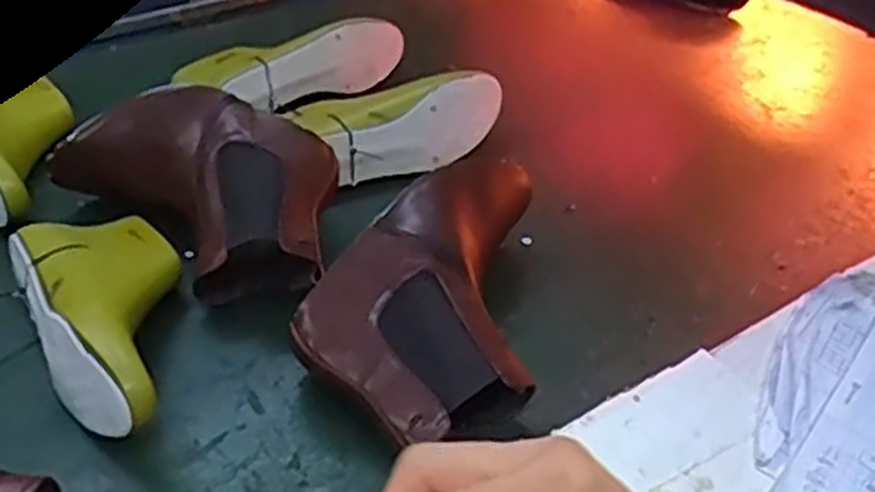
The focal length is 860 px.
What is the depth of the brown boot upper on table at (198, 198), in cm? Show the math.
Edges: (112, 106), (320, 276)
True span ≈ 21.9 cm
Span in pixels = √((320 - 112)² + (276 - 106)²) = 269 px
Depth = focal length · true span / span in pixels = 860 · 21.9 / 269 = 70.0 cm
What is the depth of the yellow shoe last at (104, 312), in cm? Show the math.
Edges: (118, 219), (118, 437)
True span ≈ 15.9 cm
Span in pixels = 437 - 219 = 218 px
Depth = focal length · true span / span in pixels = 860 · 15.9 / 218 = 62.7 cm
